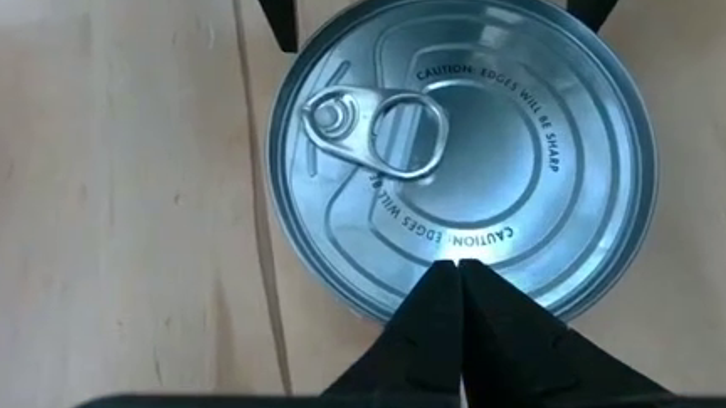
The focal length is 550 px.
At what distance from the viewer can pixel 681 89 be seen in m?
0.15

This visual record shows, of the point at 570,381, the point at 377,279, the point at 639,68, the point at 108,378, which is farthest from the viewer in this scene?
the point at 639,68

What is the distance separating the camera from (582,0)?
13.6 centimetres

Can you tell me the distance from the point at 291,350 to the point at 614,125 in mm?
94

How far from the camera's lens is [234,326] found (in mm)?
139

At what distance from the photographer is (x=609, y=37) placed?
160mm

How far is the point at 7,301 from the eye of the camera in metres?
0.14

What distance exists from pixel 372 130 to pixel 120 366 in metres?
0.08

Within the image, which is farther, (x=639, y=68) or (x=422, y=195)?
(x=639, y=68)

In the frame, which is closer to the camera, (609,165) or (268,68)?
(609,165)

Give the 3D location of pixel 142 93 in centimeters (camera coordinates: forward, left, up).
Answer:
(15.8, 6.2, 3.2)

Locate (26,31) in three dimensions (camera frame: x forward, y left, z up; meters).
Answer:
(0.165, 0.098, 0.051)

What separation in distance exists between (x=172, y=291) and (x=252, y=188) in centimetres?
3.3

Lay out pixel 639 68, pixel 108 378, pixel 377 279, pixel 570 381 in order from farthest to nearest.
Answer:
1. pixel 639 68
2. pixel 108 378
3. pixel 377 279
4. pixel 570 381

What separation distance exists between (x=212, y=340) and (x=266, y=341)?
1.3cm

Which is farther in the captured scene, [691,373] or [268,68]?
[268,68]

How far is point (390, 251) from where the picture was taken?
4.52 inches

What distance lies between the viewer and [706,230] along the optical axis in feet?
0.47

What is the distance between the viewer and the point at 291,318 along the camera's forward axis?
0.14 m

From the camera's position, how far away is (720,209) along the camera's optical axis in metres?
0.14

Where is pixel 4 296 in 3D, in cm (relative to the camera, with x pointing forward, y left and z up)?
(14.3, 8.9, -2.3)

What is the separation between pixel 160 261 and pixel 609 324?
0.382 ft

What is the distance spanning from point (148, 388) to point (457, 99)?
0.330ft
